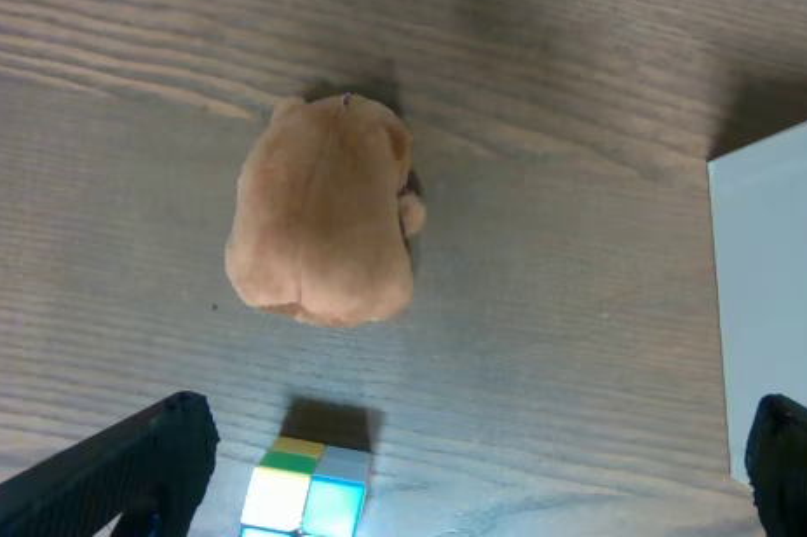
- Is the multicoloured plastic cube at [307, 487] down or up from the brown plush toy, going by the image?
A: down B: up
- A: down
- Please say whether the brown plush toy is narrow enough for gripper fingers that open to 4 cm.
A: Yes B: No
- B: No
